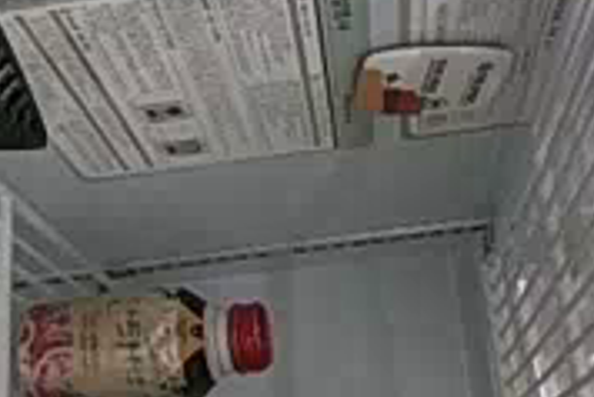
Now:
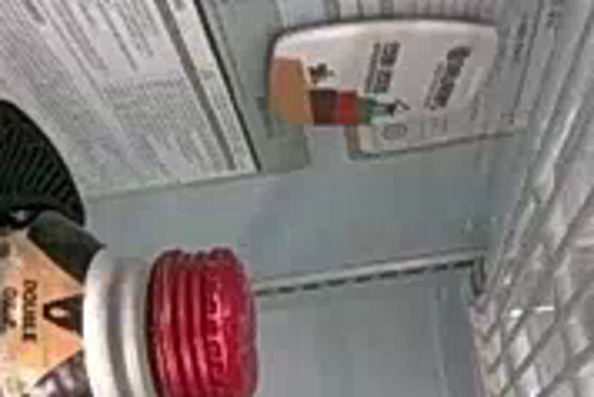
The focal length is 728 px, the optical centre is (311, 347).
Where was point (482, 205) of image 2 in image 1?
[495, 177]
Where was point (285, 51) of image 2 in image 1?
[370, 64]
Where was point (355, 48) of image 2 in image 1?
[417, 63]
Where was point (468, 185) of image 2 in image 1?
[485, 161]
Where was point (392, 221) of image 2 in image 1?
[426, 189]
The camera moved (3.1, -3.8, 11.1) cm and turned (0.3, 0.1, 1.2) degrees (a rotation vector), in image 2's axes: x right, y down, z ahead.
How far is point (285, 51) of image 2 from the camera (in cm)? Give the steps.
In image 1: (370, 64)
Lens distortion: small
Corrected for the turn = (370, 64) rotated by (-0.3, -0.1, -1.2) degrees = (363, 67)
Shift in x = 363 - 285 = 78 px
Pixels from centre = 363 - 311 = 52 px
Depth = (focal length * move right - pixels from centre * move ahead) / shift = (728 * 3.1 - 52 * 11.1) / 78 = (2256.8 - 577.2) / 78 = 1679.6 / 78 = 21.5 cm
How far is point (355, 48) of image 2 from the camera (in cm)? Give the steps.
In image 1: (417, 63)
Lens distortion: small
Corrected for the turn = (417, 63) rotated by (-0.3, -0.1, -1.2) degrees = (410, 65)
Shift in x = 410 - 355 = 55 px
Pixels from centre = 410 - 311 = 99 px
Depth = (focal length * move right - pixels from centre * move ahead) / shift = (728 * 3.1 - 99 * 11.1) / 55 = (2256.8 - 1098.9) / 55 = 1157.9 / 55 = 21.1 cm
